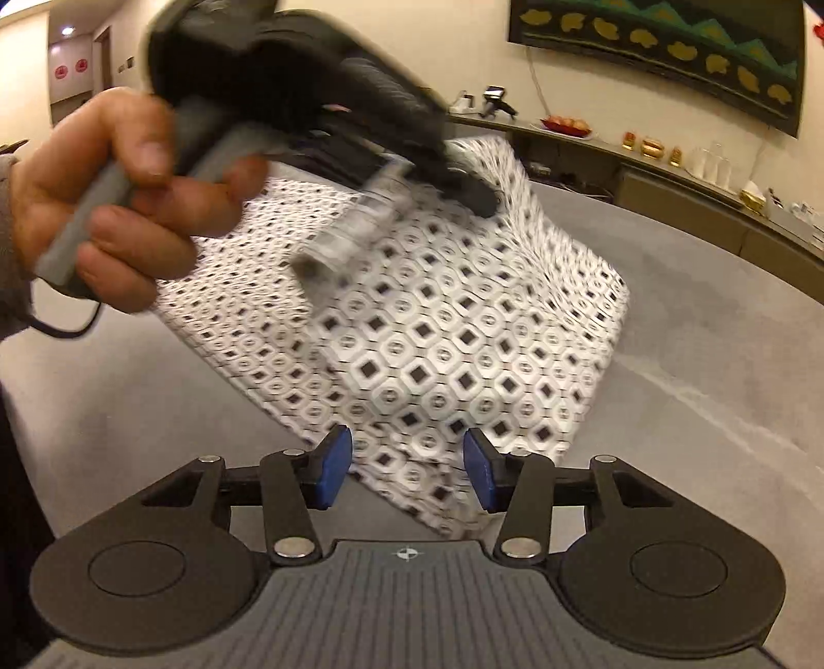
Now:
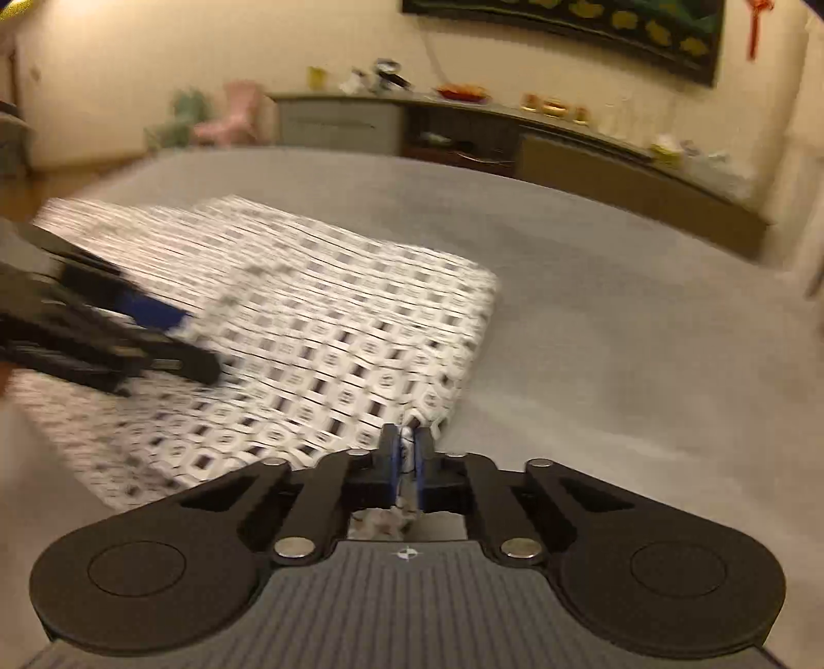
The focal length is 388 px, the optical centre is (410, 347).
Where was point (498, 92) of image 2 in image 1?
[599, 128]
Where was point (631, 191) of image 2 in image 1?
[719, 236]
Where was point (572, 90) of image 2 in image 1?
[669, 131]
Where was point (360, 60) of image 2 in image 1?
[469, 84]
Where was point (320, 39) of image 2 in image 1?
[428, 58]
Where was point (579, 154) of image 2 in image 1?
[674, 195]
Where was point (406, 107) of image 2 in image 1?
[514, 134]
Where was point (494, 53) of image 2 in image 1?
[596, 88]
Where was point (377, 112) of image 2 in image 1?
[486, 136]
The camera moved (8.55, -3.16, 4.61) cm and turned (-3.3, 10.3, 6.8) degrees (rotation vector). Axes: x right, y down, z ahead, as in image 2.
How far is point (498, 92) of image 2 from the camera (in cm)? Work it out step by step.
Same point in image 1: (599, 128)
Lens distortion: too large to triangulate
Estimated depth ~ 144.2 cm
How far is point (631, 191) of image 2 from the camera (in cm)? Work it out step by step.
Same point in image 1: (719, 236)
Lens distortion: too large to triangulate
Estimated depth ~ 122.1 cm
